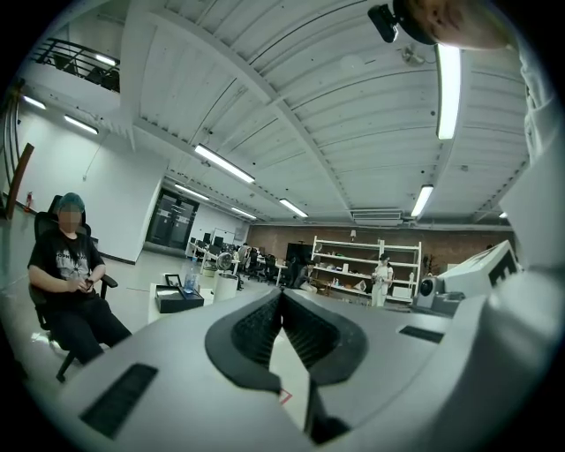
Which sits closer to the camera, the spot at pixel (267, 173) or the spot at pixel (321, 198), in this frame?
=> the spot at pixel (267, 173)
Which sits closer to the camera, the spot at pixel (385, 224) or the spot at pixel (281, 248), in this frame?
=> the spot at pixel (385, 224)
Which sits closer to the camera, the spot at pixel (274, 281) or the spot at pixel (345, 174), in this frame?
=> the spot at pixel (345, 174)
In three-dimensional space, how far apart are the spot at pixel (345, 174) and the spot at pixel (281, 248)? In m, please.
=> 3.9 metres
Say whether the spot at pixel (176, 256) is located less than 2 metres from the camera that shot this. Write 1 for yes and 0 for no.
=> 0
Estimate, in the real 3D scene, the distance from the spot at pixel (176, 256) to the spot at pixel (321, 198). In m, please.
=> 5.7 metres
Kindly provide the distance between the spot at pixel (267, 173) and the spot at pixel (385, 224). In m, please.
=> 3.7 metres
